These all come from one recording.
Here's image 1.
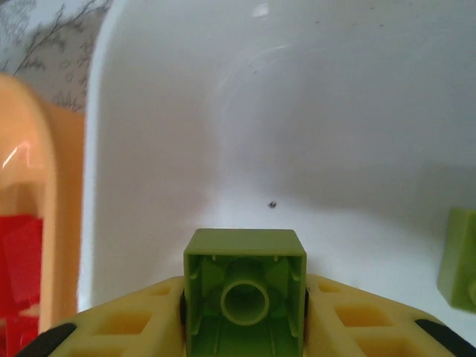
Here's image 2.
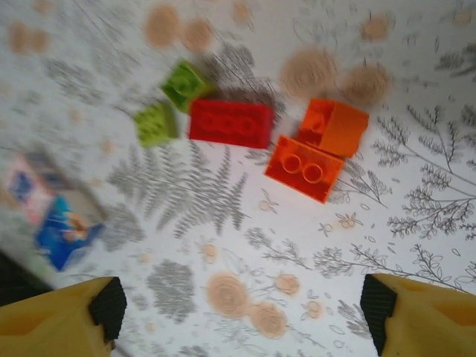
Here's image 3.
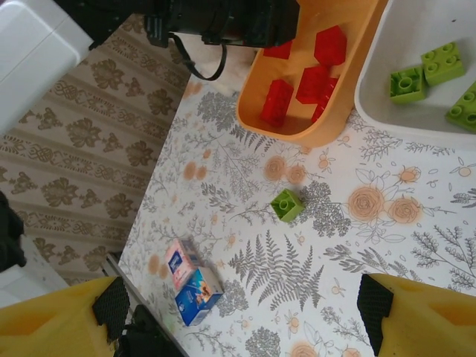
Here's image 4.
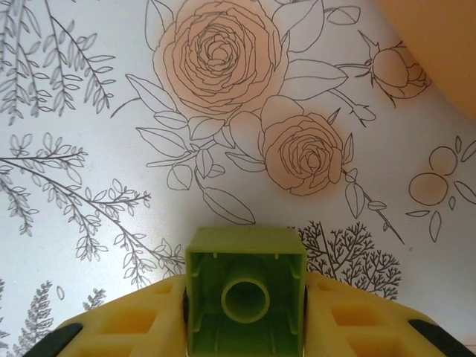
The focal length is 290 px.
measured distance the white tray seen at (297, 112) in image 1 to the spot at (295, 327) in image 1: 9 centimeters
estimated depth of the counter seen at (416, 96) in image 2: 19 centimeters
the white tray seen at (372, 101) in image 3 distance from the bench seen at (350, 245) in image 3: 16 centimeters
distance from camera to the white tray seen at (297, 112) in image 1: 13 centimeters
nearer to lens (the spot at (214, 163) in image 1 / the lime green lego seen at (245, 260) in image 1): the lime green lego seen at (245, 260) in image 1
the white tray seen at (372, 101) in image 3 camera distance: 31 centimeters
